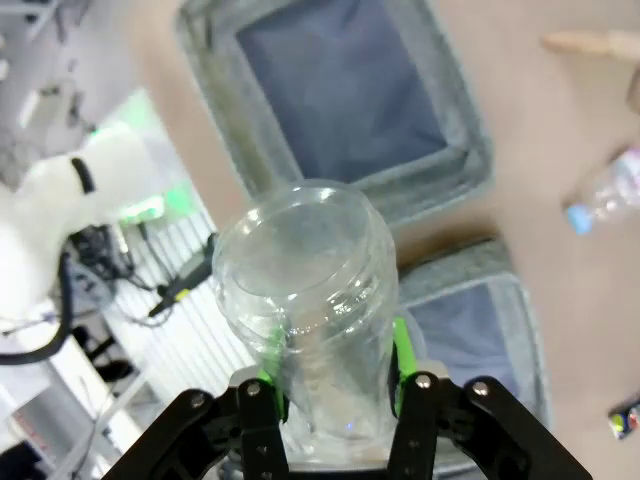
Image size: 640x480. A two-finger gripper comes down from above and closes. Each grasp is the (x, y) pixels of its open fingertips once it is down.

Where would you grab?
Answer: [[561, 231], [580, 195]]

